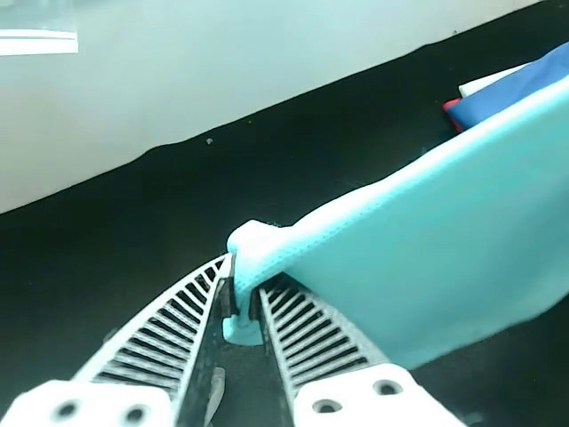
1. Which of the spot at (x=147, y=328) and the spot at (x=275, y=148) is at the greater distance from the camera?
the spot at (x=275, y=148)
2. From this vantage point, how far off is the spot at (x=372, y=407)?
2.8 in
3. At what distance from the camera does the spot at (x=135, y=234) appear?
23.1 in
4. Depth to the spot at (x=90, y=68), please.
19.4 in
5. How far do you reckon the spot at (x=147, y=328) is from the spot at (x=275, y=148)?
21.5 in
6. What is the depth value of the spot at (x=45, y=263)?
23.3 in
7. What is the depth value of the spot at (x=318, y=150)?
23.7 in
